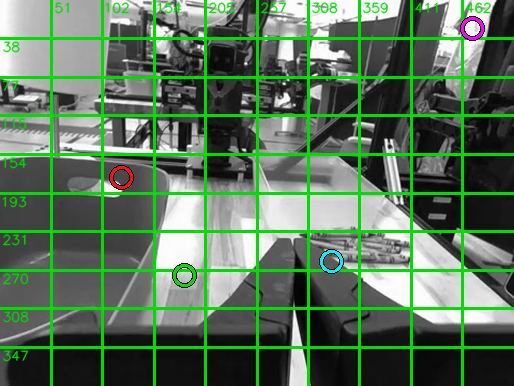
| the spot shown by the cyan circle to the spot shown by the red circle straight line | 0.35 m |
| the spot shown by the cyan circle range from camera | 0.09 m |
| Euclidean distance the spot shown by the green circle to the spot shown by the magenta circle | 2.88 m |
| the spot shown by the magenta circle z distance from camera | 2.43 m |
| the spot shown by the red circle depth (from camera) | 0.39 m |
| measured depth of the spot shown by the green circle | 0.41 m |
